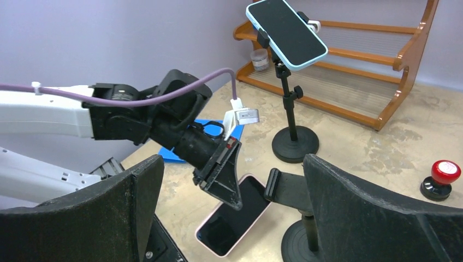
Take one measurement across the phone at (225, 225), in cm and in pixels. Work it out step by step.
Physical size ≈ 14.9 cm
Opposite edges: (206, 248), (262, 184)
Apparent size = sqrt((262 - 206)^2 + (248 - 184)^2) = 85 px
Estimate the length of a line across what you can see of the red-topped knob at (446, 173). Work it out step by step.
Physical size ≈ 3.9 cm
Opposite edges: (446, 160), (446, 184)
Apparent size = 184 - 160 = 24 px
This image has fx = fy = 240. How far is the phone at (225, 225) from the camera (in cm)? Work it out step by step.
Depth = focal length * physical size / apparent size = 240 * 14.9 / 85 = 42.1 cm
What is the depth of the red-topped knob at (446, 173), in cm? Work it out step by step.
Depth = focal length * physical size / apparent size = 240 * 3.9 / 24 = 39.0 cm
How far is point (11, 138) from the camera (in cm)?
55.6
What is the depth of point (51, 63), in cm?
54.4
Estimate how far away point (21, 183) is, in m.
0.339
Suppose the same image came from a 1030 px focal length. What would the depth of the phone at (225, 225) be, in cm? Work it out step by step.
Depth = focal length * physical size / apparent size = 1030 * 14.9 / 85 = 180.6 cm
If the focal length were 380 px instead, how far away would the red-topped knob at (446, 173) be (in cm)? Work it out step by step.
Depth = focal length * physical size / apparent size = 380 * 3.9 / 24 = 61.8 cm
